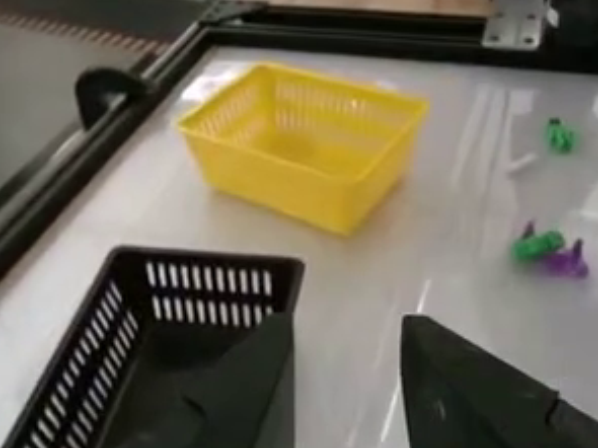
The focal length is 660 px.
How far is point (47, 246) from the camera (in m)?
0.47
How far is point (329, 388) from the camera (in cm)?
35.5
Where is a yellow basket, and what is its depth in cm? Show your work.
Position in the image: (299, 138)
Endpoints: (203, 105), (401, 173)
Size in pixels = sqrt((401 - 203)^2 + (173 - 105)^2) = 209 px
True size ≈ 15.4 cm
Distance from the camera = focal length * true size / size in pixels = 660 * 15.4 / 209 = 48.6 cm
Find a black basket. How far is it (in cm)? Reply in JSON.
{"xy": [173, 305], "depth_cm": 38.4}
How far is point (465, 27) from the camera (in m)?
0.65
